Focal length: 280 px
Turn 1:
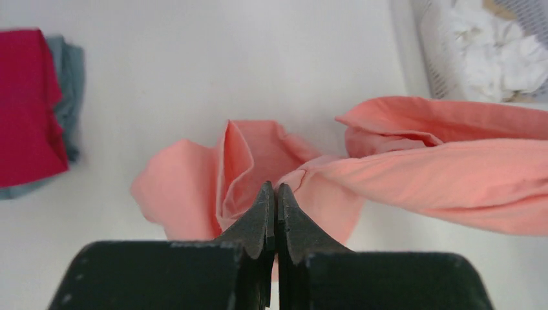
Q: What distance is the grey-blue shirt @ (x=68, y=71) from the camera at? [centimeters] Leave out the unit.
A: 40.8
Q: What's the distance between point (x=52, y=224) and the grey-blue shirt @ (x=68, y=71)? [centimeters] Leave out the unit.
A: 22.1
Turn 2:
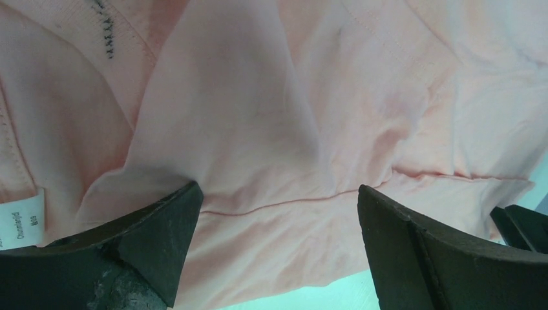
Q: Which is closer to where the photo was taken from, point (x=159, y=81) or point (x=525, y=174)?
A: point (x=159, y=81)
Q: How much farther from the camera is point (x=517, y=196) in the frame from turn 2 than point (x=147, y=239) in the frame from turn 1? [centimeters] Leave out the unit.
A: 8.6
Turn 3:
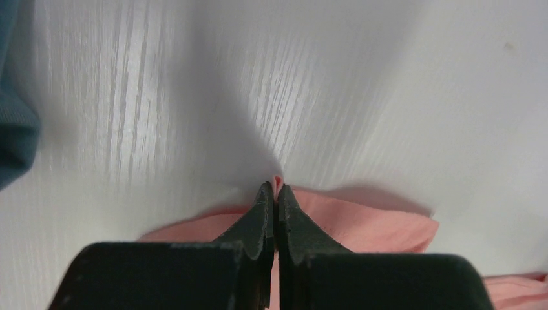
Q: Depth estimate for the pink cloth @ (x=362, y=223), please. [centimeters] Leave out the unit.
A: 17.9
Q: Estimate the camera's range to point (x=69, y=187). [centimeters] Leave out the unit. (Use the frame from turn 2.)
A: 12.2
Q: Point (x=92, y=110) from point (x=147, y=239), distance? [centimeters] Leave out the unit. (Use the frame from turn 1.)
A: 20.9
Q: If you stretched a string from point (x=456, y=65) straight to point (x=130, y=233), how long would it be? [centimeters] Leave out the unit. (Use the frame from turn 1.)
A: 59.3
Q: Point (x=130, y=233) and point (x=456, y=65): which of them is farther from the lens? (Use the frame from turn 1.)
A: point (x=456, y=65)
